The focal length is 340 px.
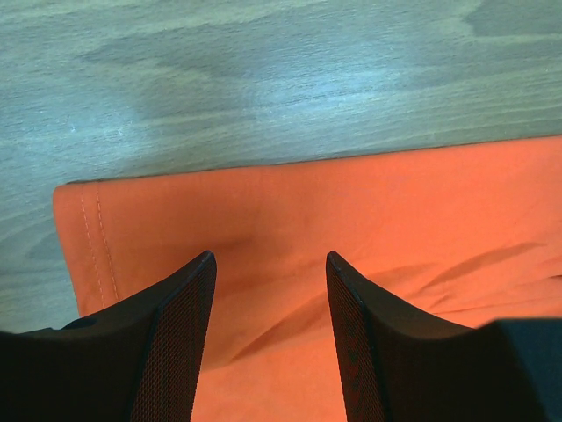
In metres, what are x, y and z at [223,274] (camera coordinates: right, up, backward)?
(-0.031, -0.031, -0.181)

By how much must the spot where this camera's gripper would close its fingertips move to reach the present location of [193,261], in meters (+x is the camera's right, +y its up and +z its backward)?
(-0.028, 0.001, 0.017)

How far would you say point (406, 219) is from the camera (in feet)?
0.668

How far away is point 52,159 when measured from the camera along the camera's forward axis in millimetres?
145

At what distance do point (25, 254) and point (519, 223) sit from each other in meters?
0.284

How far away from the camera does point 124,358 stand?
0.214 feet

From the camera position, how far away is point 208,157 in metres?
0.164

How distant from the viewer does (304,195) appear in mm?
182

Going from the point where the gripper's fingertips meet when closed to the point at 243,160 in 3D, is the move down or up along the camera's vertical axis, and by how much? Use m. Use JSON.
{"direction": "up", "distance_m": 0.046}

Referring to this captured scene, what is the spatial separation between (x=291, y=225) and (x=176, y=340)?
0.329 ft

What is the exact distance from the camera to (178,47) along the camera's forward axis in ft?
0.486

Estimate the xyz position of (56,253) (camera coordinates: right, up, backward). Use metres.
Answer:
(-0.103, -0.018, -0.155)

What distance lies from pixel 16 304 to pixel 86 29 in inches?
4.93

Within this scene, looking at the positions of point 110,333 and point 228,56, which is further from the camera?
point 228,56

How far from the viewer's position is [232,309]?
187 mm

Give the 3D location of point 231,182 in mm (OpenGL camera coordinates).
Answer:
(-25, 16, -168)

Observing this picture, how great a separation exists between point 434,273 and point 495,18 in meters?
0.151

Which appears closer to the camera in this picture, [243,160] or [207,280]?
[207,280]

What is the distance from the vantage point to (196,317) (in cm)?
11.5

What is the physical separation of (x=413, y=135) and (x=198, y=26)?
4.89 inches

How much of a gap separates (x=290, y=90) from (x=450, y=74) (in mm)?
94

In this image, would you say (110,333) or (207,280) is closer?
(110,333)

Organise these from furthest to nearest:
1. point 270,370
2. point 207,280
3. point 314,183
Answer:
1. point 270,370
2. point 314,183
3. point 207,280

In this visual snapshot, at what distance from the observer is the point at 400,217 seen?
0.664 feet

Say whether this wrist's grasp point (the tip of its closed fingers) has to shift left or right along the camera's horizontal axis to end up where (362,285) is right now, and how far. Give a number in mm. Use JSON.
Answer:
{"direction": "right", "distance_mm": 30}

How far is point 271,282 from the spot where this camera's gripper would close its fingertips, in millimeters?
45

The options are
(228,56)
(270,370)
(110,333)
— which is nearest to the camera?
(110,333)
